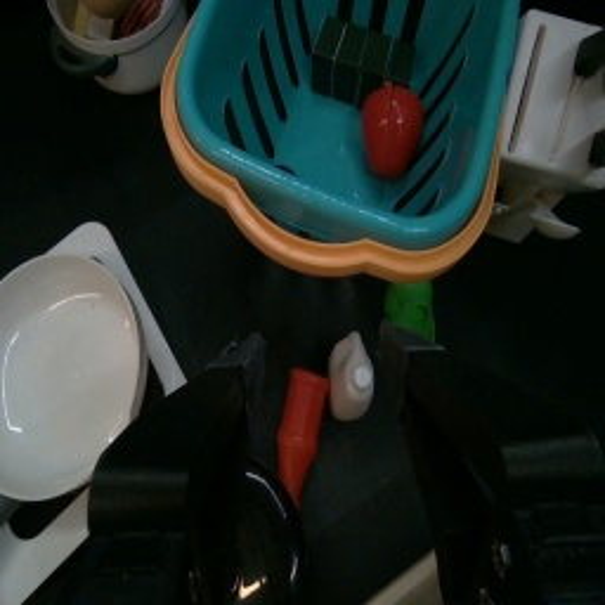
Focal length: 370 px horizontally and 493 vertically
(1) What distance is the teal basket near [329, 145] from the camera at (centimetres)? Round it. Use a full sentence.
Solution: Seen from the camera, the teal basket near [329, 145] lies at a depth of 33 centimetres.
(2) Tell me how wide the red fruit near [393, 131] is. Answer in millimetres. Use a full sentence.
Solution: The red fruit near [393, 131] measures 43 millimetres across.
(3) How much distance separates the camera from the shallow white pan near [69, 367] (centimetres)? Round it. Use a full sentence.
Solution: Along the camera's viewing axis, the shallow white pan near [69, 367] is 26 centimetres out.
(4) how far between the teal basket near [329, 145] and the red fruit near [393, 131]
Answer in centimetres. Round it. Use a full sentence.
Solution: The segment joining the teal basket near [329, 145] and the red fruit near [393, 131] has a length of 6 centimetres.
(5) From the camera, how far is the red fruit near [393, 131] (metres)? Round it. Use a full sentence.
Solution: The z-distance from the camera to the red fruit near [393, 131] is 0.29 metres.
